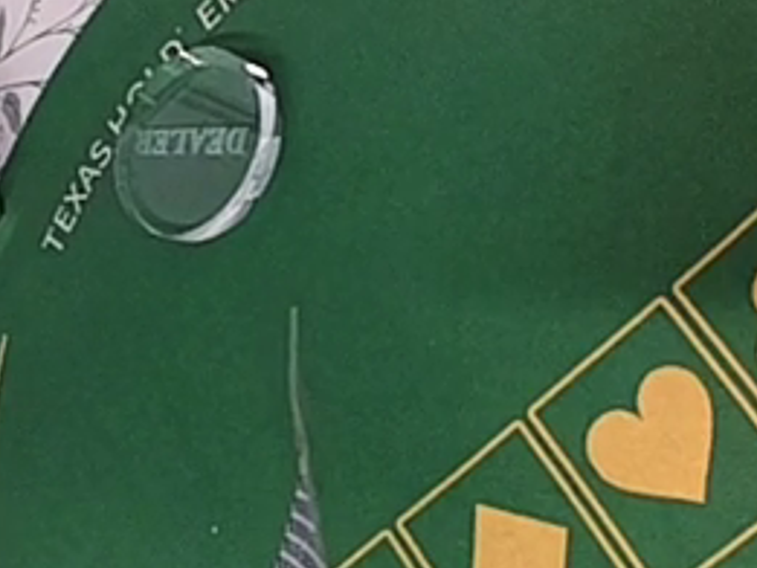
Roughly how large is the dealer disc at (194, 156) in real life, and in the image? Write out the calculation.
Actual size: about 6.1 cm
Opposite edges: (157, 238), (240, 56)
Apparent size = sqrt((240 - 157)^2 + (238 - 56)^2) = 200 px
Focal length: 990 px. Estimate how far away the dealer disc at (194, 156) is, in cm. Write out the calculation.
Depth = focal length * actual size / apparent size = 990 * 6.1 / 200 = 30.2 cm
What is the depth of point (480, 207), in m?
0.245
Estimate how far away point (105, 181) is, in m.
0.323
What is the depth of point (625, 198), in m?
0.224
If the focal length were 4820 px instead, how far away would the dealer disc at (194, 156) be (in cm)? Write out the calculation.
Depth = focal length * actual size / apparent size = 4820 * 6.1 / 200 = 147.0 cm
